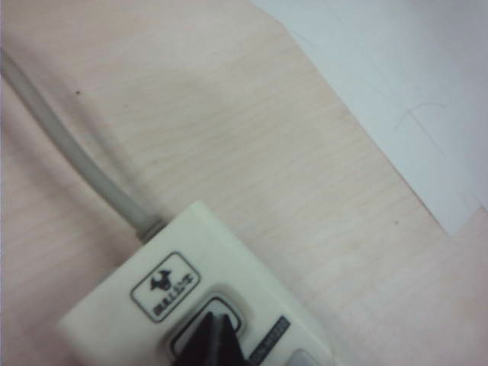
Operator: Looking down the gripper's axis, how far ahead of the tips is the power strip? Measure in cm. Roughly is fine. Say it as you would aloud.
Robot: one centimetre
